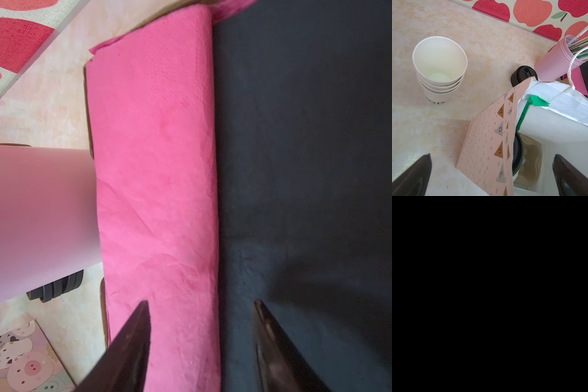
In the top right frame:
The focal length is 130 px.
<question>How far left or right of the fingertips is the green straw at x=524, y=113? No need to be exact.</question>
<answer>Roughly 5cm to the right for the green straw at x=524, y=113.</answer>
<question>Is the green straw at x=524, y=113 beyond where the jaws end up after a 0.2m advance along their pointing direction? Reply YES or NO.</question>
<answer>NO</answer>
